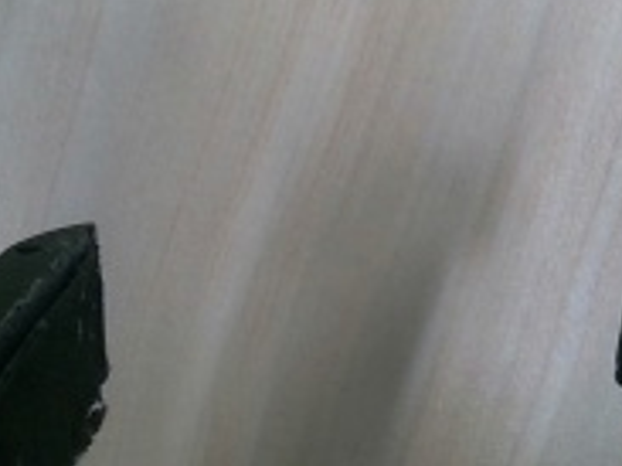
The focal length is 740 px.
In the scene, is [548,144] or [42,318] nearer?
[42,318]

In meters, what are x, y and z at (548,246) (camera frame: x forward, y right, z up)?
(0.145, 0.046, -0.003)

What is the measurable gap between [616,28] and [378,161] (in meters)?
0.051

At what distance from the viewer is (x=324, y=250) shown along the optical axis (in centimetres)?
14.6

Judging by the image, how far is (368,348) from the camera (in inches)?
5.83

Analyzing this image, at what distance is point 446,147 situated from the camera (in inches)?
5.61

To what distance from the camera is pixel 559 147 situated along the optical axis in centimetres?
14.2

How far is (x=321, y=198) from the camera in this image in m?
0.144

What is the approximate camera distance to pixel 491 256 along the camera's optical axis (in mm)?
145

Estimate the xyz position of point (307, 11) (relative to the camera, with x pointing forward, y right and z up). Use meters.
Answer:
(0.140, -0.001, 0.042)

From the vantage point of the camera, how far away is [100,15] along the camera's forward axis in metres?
0.141

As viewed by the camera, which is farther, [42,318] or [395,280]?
[395,280]

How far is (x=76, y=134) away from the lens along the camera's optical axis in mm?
144

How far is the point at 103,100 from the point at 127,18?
0.054 ft

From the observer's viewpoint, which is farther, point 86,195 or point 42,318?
point 86,195

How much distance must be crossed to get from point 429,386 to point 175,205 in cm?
6.2

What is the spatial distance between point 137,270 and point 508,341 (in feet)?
0.247

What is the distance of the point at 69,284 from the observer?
8.4 cm

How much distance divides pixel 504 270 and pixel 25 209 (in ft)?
0.314

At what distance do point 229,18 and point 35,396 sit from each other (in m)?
0.088

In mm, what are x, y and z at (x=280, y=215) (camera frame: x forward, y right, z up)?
(145, -6, 3)
